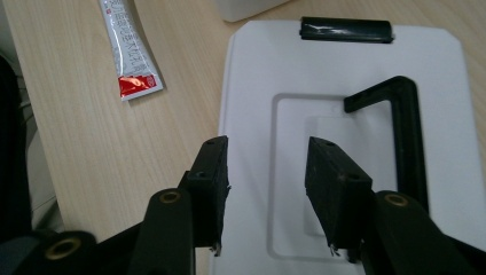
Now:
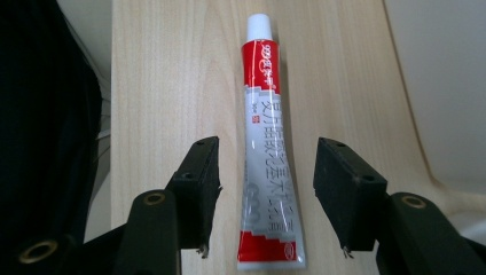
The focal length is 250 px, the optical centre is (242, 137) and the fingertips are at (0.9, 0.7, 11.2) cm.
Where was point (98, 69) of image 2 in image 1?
[5, 55]
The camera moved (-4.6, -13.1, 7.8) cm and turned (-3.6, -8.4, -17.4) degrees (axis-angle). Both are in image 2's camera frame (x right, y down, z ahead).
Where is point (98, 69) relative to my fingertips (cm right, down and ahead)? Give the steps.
Same point in image 1: (5, 55)
Lens distortion: small
Without the rotation = (5, 55) rotated by (3.6, 8.4, 17.4) degrees = (94, -10)
Shift in y = -10 − 69 = -79 px
Pixels from centre = -10 − 137 = -147 px
Depth = (focal length × move down − pixels from centre × move ahead) ÷ shift = (250 × (-13.1) − (-147) × 7.8) ÷ (-79) = (-3275 − (-1146.6)) ÷ (-79) = -2128.4 ÷ (-79) = 26.9 cm
Right of the camera ≈ -15.7 cm
Down from the camera ≈ -7.4 cm
From the fingertips = (right, down, depth) − fingertips = (-15.7, -7.4, 26.9) − (0.9, 0.7, 11.2) = (-16.6, -8.1, 15.7) cm
Between the fingers? no
